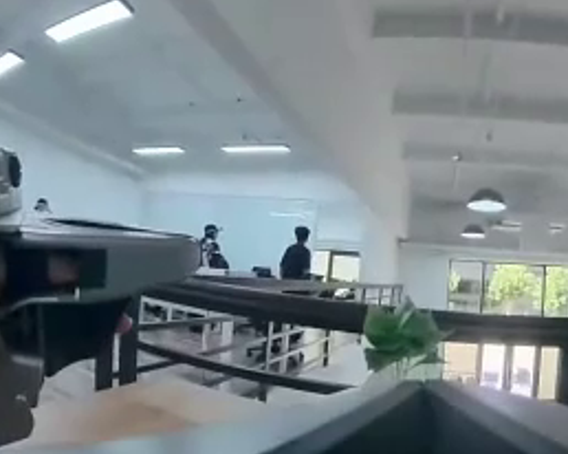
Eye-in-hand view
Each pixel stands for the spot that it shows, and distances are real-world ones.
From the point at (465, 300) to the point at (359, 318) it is 5.88 m.
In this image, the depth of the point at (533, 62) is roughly 2.82 m.
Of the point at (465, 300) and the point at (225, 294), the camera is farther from the point at (465, 300).
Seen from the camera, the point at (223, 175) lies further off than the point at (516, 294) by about 1.83 m.
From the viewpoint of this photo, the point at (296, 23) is 2.20 m away.
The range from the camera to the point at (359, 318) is 0.87 m.
